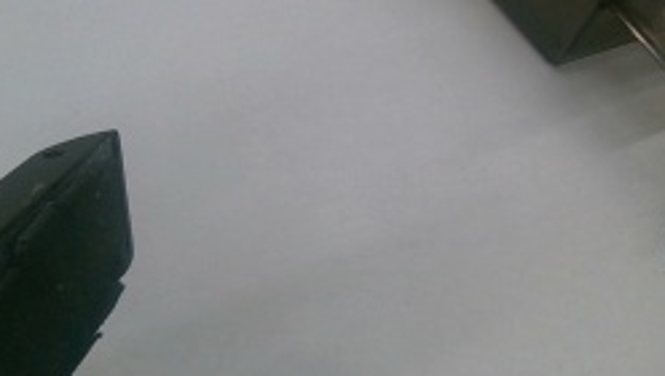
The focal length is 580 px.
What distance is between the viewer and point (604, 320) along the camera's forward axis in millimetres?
183

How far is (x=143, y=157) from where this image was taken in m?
0.184

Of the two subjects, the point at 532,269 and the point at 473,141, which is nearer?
the point at 532,269

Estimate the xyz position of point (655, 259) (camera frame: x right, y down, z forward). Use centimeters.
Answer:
(11.1, 2.4, 20.1)

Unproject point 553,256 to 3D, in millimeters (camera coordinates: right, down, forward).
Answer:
(73, 22, 193)

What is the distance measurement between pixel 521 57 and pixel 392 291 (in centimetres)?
12.8

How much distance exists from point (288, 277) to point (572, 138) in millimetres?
128

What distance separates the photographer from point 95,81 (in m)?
0.197

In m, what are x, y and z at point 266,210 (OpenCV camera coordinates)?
(-0.020, 0.007, 0.182)

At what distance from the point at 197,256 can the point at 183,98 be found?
0.199 ft

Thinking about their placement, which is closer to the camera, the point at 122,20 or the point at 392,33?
the point at 122,20

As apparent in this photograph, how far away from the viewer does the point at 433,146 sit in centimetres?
21.0

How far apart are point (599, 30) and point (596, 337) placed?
124mm

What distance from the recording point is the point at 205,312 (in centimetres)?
16.1

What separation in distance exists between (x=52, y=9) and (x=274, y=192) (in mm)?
111

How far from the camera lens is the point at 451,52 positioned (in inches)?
9.45

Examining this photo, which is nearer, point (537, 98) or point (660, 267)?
point (660, 267)

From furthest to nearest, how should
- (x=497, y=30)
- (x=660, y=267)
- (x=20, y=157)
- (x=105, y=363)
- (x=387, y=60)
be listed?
(x=497, y=30) > (x=387, y=60) > (x=660, y=267) > (x=20, y=157) > (x=105, y=363)

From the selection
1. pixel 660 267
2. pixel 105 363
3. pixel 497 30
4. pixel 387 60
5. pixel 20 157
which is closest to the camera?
pixel 105 363

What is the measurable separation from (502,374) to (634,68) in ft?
0.541

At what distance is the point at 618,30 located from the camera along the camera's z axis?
0.241 meters

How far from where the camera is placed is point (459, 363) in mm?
167

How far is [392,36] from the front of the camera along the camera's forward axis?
23.9 cm
